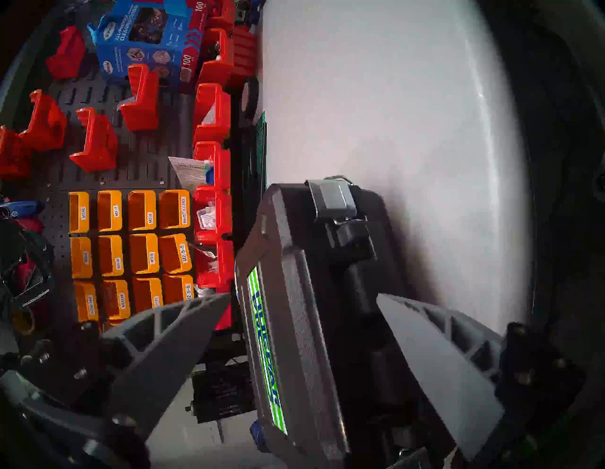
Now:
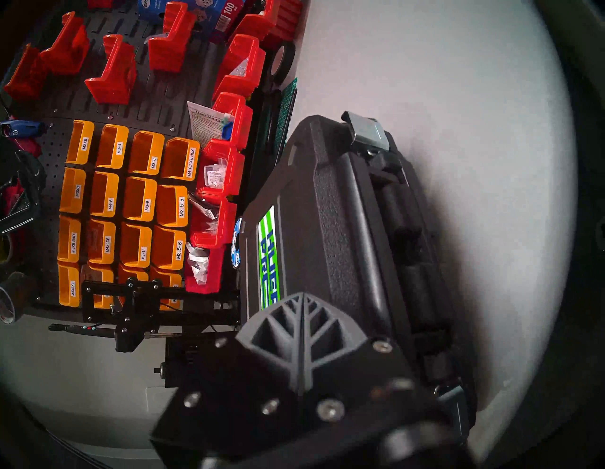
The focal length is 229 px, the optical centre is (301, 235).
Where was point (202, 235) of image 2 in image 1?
[207, 275]
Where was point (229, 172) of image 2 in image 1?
[219, 214]
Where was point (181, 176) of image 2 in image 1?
[177, 225]
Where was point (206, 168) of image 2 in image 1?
[199, 213]
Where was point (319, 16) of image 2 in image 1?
[271, 47]
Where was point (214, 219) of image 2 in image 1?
[214, 258]
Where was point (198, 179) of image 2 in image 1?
[194, 224]
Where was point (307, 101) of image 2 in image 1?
[278, 135]
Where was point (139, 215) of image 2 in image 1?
[146, 268]
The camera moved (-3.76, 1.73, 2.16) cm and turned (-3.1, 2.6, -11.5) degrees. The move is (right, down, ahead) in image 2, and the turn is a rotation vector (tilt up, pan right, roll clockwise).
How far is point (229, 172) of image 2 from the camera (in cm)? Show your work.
Match in image 1: (219, 214)
Lens distortion: small
Corrected for the turn = (219, 214) rotated by (3.1, -2.6, 11.5) degrees = (214, 184)
Parallax in x = 214 − 229 = -15 px
Pixels from centre = 214 − 301 = -87 px
Depth = (focal length × move right − pixels from centre × move ahead) / parallax = (229 × (-3.76) − (-87) × 2.16) / (-15) = (-861.04 − (-187.92)) / (-15) = -673.12 / (-15) = 44.9 cm
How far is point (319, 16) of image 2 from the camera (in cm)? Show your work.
Match in image 1: (271, 47)
Lens distortion: too large to triangulate
Estimated depth ≈ 42.9 cm
